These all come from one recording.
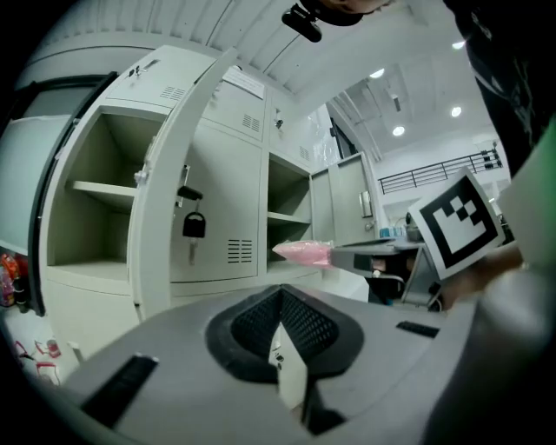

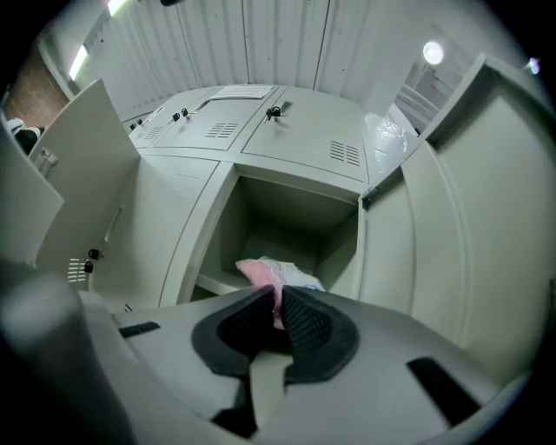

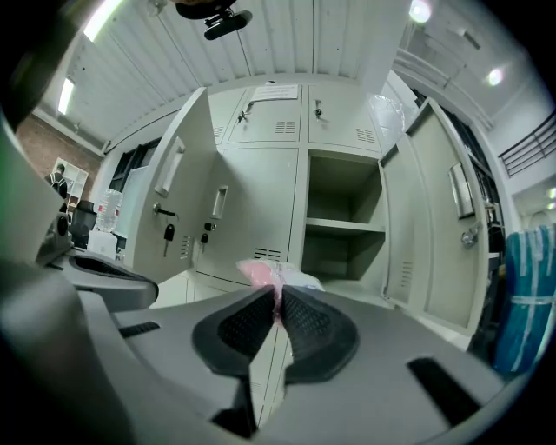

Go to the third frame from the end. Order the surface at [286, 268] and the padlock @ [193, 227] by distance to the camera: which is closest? the padlock @ [193, 227]
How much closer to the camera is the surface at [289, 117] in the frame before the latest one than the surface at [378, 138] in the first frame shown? 359.3 cm
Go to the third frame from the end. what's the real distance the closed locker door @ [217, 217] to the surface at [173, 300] roughly 21.5 cm
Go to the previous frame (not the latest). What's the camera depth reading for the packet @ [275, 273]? roughly 12.6 cm
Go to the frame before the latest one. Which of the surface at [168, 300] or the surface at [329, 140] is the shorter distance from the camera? the surface at [168, 300]
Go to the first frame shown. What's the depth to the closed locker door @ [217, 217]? roughly 30.3 cm
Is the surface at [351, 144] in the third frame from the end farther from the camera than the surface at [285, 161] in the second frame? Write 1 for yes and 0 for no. 1
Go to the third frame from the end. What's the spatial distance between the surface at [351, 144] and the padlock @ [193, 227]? roughly 544.0 cm
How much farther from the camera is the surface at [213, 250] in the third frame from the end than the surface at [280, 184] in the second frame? 4.8 cm
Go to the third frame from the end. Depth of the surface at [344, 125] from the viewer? roughly 331.2 cm
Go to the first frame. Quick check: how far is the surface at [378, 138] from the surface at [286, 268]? roughly 618.7 cm
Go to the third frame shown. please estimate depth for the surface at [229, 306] roughly 6.2 cm
